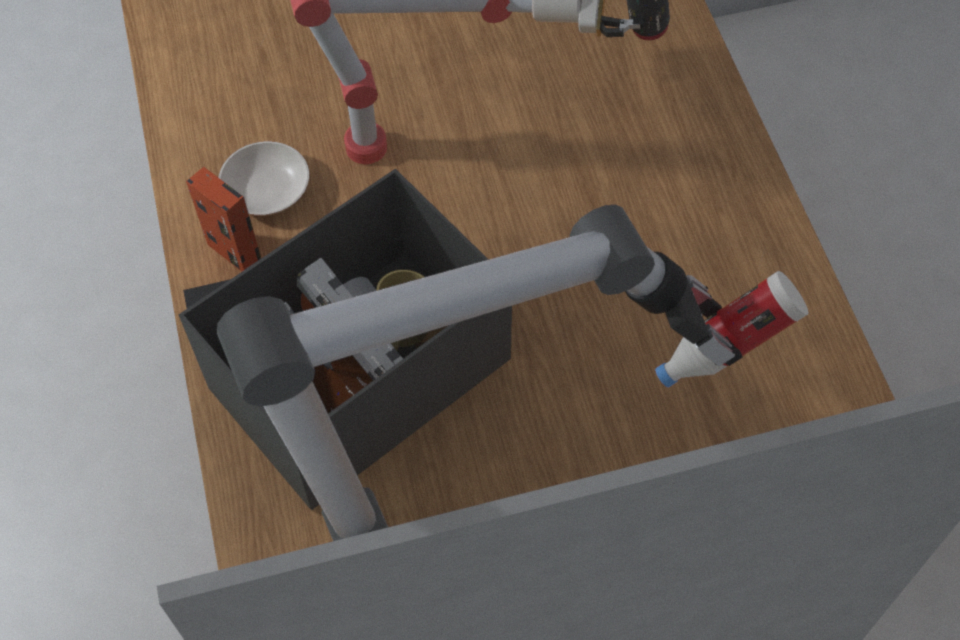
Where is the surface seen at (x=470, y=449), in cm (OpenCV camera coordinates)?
(-1.4, 19.0, 192.9)

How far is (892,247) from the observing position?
2.882m

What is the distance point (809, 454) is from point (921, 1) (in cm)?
213.1

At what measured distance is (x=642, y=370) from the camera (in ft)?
6.536

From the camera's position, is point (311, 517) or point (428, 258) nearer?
point (311, 517)

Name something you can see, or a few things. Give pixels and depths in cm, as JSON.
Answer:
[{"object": "box", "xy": [224, 219], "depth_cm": 196.6}, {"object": "bottle", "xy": [741, 326], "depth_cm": 164.0}]

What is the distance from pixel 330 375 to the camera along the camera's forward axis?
6.122ft

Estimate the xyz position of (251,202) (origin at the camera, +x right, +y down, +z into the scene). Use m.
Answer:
(-0.375, -0.193, 2.153)

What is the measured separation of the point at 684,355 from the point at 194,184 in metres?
0.785

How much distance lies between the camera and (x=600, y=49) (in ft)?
7.602

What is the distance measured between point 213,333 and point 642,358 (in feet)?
2.109

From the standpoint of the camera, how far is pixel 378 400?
1.780 metres

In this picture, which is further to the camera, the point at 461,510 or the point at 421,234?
the point at 421,234

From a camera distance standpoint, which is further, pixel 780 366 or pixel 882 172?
pixel 882 172

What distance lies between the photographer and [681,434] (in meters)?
1.937

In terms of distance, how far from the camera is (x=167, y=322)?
9.201 feet

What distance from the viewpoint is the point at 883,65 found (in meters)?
3.145

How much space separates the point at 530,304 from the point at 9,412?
1.249 metres
